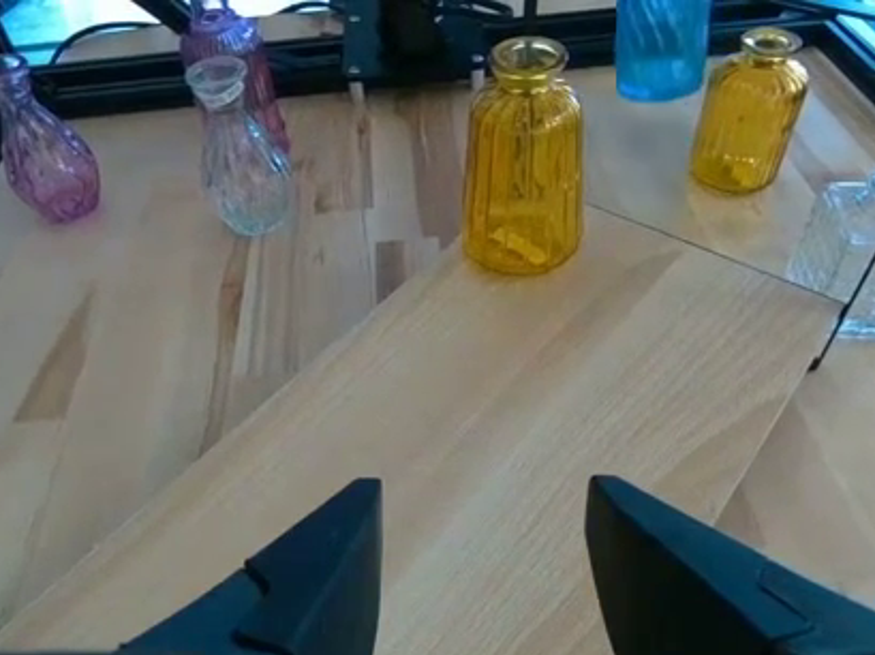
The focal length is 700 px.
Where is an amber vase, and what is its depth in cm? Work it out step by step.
Pixel: (760, 82)
Edges: (706, 95), (795, 124)
Size in pixels = √((795 − 706)² + (124 − 95)²) = 94 px
Physical size ≈ 6.1 cm
Distance from the camera = focal length × physical size ÷ size in pixels = 700 × 6.1 ÷ 94 = 45.4 cm
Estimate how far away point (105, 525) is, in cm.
35.1
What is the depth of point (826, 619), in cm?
6.2
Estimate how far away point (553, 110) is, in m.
0.321
